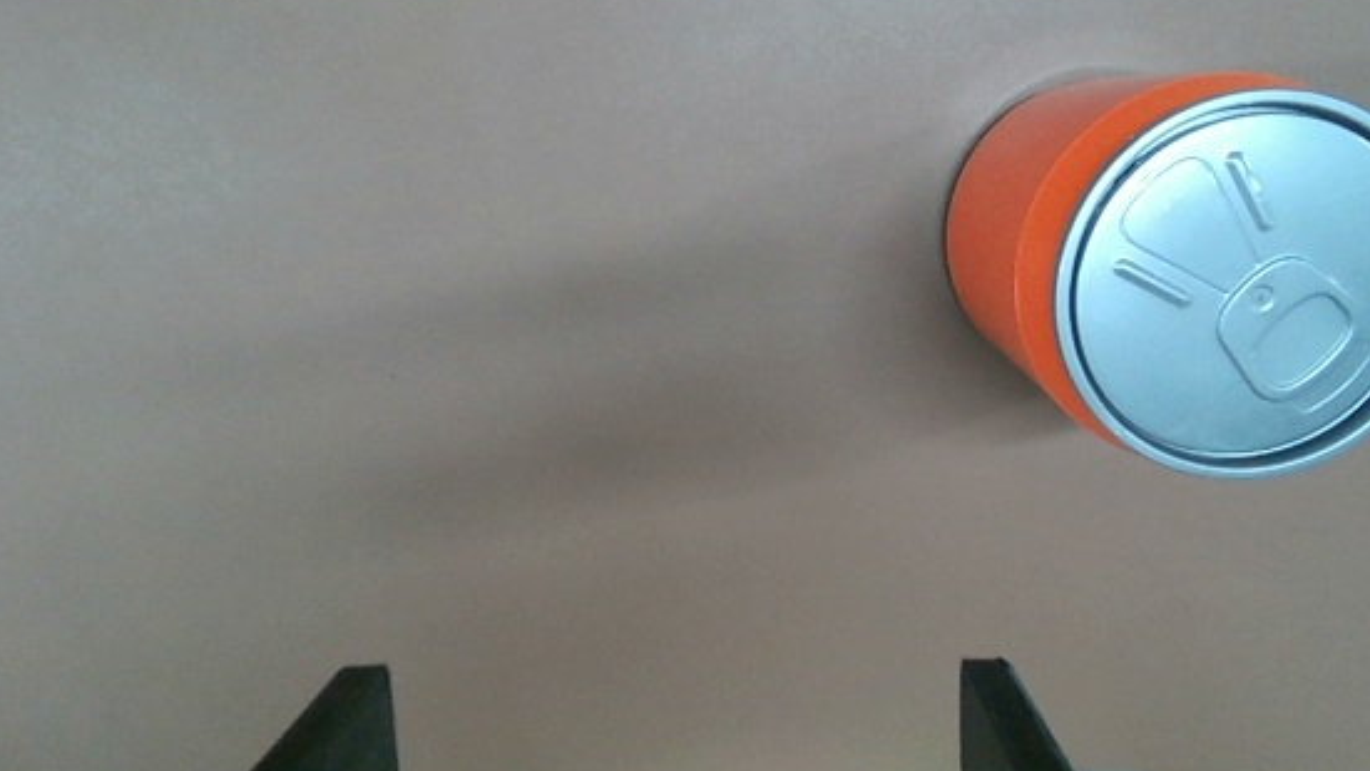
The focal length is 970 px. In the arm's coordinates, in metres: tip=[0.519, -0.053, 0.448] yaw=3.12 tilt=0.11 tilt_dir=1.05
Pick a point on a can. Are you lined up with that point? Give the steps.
Can: at (1214, 257)
Spot straight below the gripper: (755, 266)
Offset right in the image ≈ 0.195 m
Offset up in the image ≈ 0.034 m
Image right, in the arm's axes = (cos(yaw), sin(yaw)) = (cos(3.12), sin(3.12)) = (-1.000, 0.022)
Image up, in the arm's axes = (-sin(yaw), cos(yaw)) = (-0.022, -1.000)
Move = offset right × image right + offset up × image up = 0.195 × (-1.000, 0.022) + 0.034 × (-0.022, -1.000) = (-0.196, -0.030) m
Goal = tip + move = (0.519, -0.053) + (-0.196, -0.030) = (0.323, -0.083) m
Distance to move = √((-0.196)² + (-0.030)²) = 0.198 m
Lined up (within 0.02 m)? 0.198 ≥ 0.02, so no
